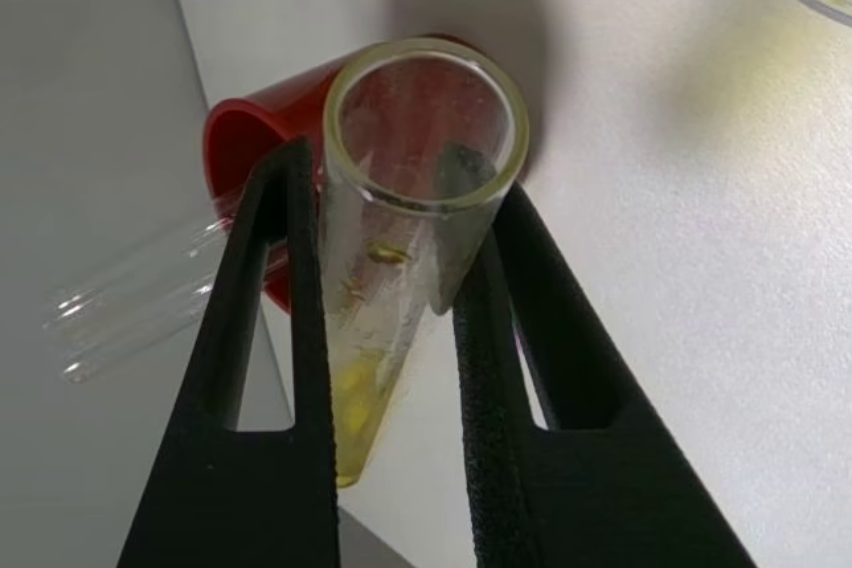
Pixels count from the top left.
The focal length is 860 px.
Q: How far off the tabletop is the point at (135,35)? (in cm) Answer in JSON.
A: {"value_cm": 3}
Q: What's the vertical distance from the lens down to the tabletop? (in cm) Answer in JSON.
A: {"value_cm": 21}
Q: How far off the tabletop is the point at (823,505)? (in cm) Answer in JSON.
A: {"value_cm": 0}
